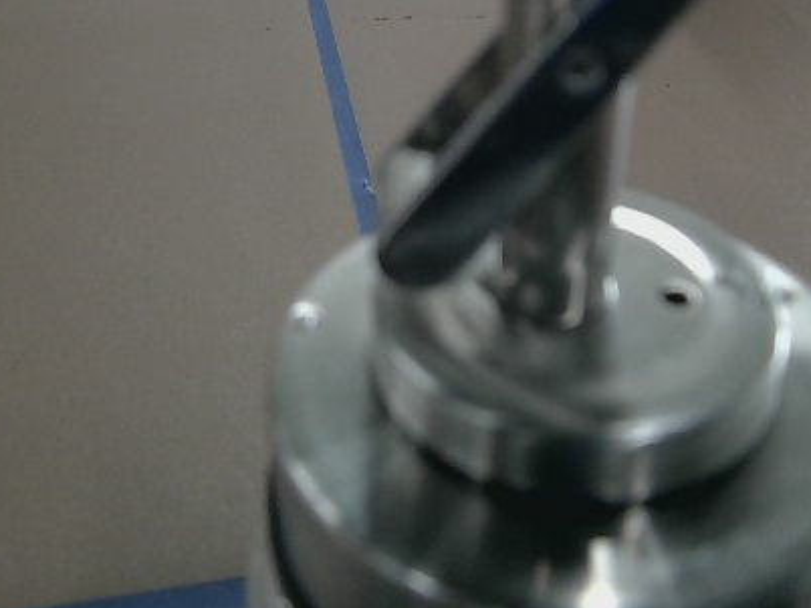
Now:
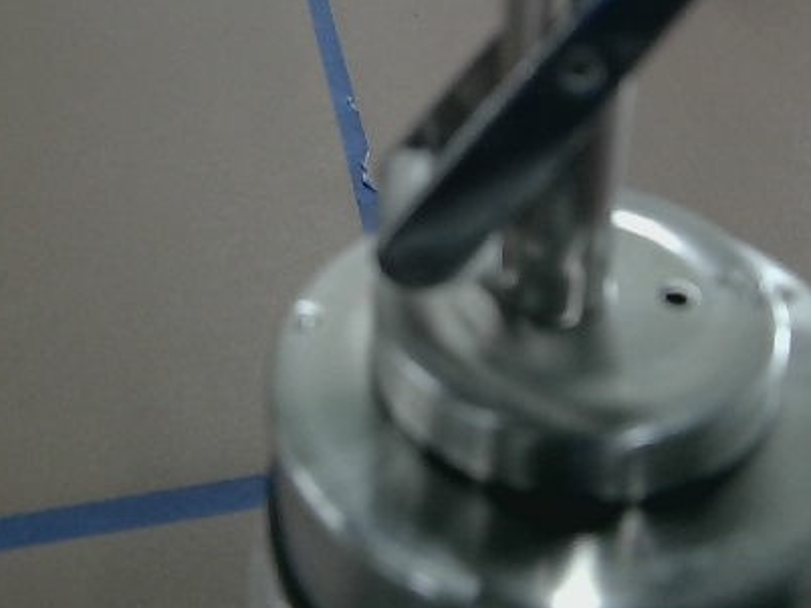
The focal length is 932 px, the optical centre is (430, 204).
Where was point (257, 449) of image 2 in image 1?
hidden
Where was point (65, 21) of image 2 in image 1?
[87, 96]
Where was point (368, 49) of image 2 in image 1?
[384, 130]
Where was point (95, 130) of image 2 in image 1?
[115, 208]
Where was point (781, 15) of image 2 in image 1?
[790, 103]
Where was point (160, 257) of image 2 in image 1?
[177, 341]
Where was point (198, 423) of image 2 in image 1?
[213, 515]
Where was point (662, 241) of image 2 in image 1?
moved
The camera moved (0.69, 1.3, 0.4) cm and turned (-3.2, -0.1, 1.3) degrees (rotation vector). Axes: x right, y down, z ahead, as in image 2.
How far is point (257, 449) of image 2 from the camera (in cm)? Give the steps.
In image 1: hidden, so can't triangulate
Depth ≈ 27.0 cm
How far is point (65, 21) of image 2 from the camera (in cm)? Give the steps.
In image 1: (87, 96)
Lens distortion: small
Corrected for the turn = (87, 96) rotated by (3.2, 0.1, -1.3) degrees = (83, 51)
Parallax in y = 51 - 21 = 30 px
Pixels from centre = 51 - 204 = -153 px
Depth = (focal length · move down - pixels from centre · move ahead) / parallax = (932 · 1.3 - (-153) · 0.4) / 30 = (1211.6 - (-61.2)) / 30 = 1272.8 / 30 = 42.4 cm
